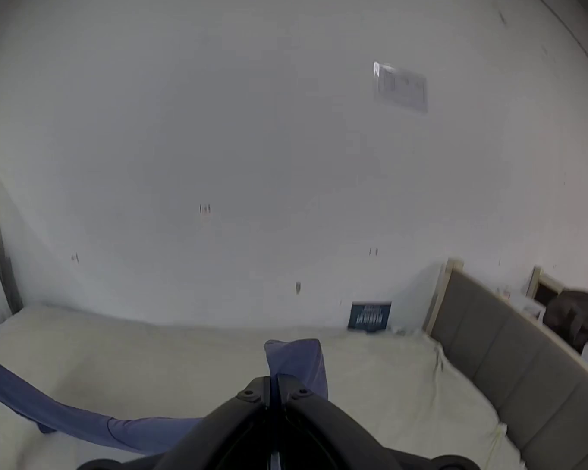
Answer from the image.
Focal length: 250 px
In terms of distance from the camera, does the point at x=166, y=305 exceed the point at x=138, y=146? Return JSON. Answer: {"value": true}
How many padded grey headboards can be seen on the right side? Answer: There is one padded grey headboard.
Compute the depth of the dark blue card seen at x=370, y=318 in camera coordinates. In cm, please. Return JSON. Answer: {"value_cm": 97.1}
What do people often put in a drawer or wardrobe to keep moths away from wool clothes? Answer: Cedar blocks or mothballs
Calculate the distance from the dark blue card seen at x=370, y=318 to the point at x=371, y=311. In cm, please. Return JSON. Answer: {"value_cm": 3.1}
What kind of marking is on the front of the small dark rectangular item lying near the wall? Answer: It has a line of pale lettering across it.
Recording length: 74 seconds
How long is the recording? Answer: 74 seconds
What is the depth value of the point at x=360, y=162? In cm, please. Return JSON. Answer: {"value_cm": 83.1}
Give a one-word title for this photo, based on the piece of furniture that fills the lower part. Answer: Bed
